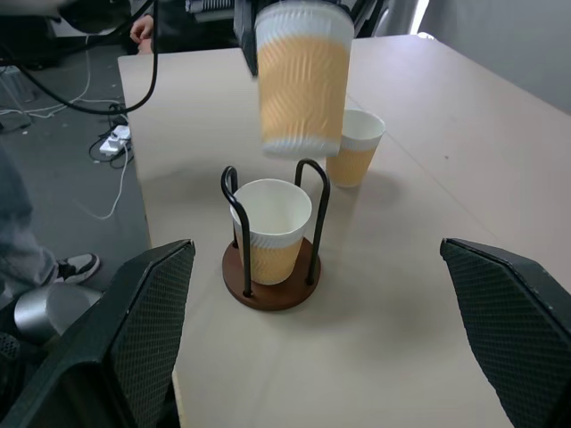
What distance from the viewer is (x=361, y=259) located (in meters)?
0.39

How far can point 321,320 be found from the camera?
1.092ft

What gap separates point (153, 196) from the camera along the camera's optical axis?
0.43m

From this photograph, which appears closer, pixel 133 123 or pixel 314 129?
pixel 314 129

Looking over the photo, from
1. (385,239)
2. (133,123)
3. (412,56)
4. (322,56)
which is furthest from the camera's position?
(412,56)

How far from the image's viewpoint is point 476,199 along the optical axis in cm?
47.0

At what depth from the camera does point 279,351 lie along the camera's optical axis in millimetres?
310

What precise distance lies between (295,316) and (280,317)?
15 mm

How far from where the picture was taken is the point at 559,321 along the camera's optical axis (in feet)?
0.20

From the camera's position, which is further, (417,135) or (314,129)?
(417,135)

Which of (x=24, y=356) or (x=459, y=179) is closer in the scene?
(x=24, y=356)

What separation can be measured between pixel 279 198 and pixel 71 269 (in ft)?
3.99

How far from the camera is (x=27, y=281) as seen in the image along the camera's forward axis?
1080 mm

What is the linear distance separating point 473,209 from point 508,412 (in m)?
0.43

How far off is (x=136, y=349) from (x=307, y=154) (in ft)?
0.58

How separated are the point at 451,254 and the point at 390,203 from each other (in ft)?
1.20

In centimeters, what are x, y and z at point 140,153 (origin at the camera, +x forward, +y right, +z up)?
(49.2, -19.7, 8.4)

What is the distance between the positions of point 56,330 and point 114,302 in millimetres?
434

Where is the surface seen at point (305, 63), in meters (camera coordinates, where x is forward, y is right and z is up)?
(0.214, 0.015, 0.092)

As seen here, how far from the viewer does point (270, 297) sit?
33.4 centimetres

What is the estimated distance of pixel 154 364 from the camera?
72 millimetres

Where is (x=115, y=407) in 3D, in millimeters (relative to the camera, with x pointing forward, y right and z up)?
(60, -28, -33)

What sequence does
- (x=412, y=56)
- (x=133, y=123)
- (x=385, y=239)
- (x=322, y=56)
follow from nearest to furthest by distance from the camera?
(x=322, y=56) → (x=385, y=239) → (x=133, y=123) → (x=412, y=56)
